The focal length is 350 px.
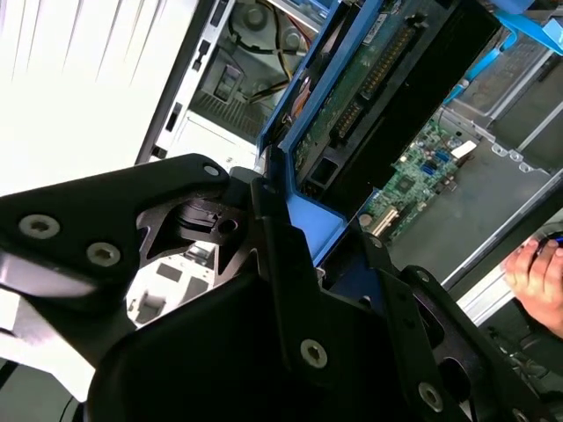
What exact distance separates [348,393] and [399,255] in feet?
1.519

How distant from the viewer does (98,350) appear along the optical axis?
63mm

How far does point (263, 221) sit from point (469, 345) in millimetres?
68

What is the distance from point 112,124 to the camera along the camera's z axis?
0.465m

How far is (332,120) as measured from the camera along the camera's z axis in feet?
0.436

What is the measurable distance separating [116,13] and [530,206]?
1.601 ft

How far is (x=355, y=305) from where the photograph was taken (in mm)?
93

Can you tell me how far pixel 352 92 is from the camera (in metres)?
0.127

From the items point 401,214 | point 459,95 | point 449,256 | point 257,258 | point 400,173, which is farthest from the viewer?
point 401,214

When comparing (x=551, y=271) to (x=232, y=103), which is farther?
(x=551, y=271)

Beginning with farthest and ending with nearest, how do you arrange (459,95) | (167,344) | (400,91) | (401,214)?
1. (401,214)
2. (459,95)
3. (400,91)
4. (167,344)

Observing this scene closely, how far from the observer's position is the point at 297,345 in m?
0.066

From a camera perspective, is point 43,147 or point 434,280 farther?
point 43,147

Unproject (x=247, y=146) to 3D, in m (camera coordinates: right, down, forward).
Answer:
(-0.029, -0.056, 0.310)

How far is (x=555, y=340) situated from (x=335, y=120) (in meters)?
0.984

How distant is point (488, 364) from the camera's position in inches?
3.59

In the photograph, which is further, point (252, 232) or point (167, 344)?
point (252, 232)

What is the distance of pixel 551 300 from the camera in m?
0.531

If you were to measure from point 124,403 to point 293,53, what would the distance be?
414mm

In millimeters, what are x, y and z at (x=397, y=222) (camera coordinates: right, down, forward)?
(171, 20, 508)

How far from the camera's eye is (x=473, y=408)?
0.288ft

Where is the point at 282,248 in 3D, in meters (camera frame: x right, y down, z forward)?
(0.001, 0.010, 0.088)

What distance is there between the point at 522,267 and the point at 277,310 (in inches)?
23.83
